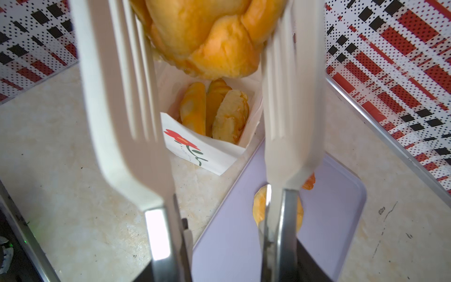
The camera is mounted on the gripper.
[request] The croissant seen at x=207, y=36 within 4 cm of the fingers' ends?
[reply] no
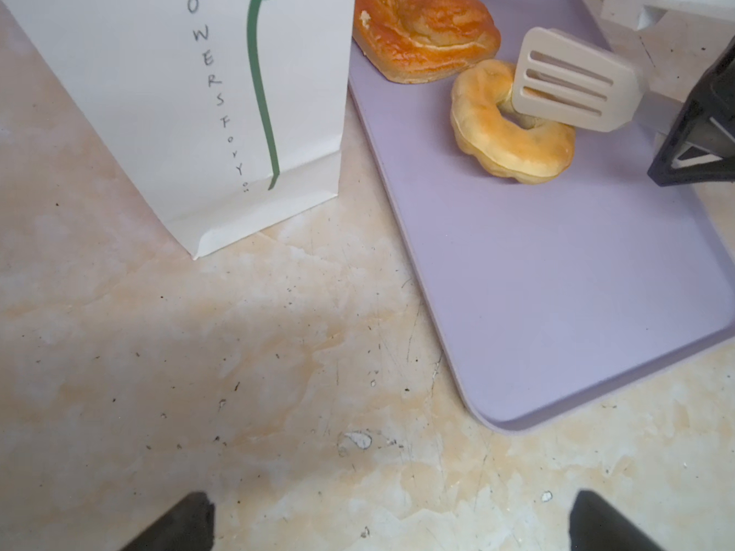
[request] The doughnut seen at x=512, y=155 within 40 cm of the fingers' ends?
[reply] yes
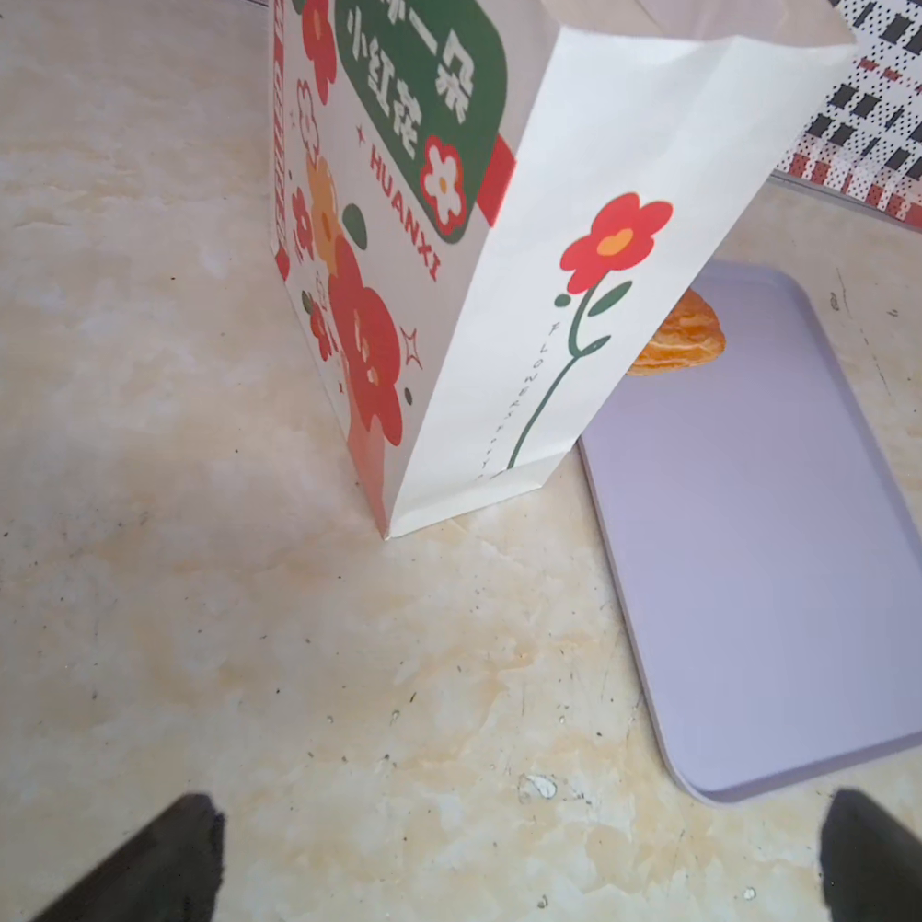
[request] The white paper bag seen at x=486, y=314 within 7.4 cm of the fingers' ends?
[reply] no
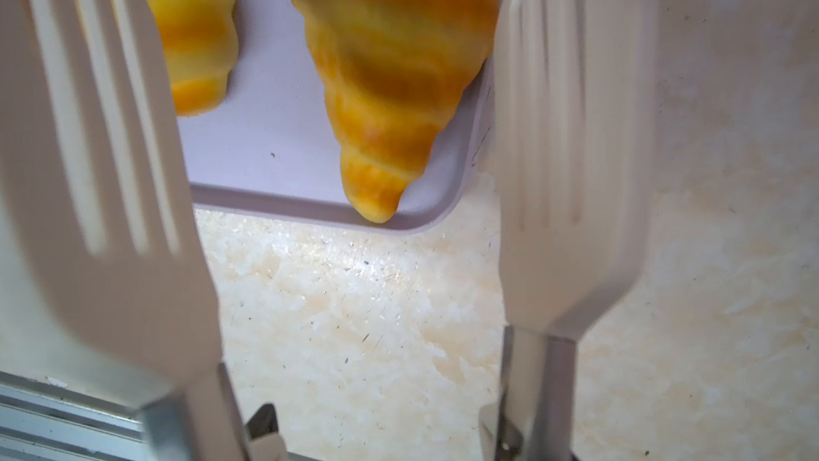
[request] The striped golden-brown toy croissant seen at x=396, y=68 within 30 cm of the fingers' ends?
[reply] yes
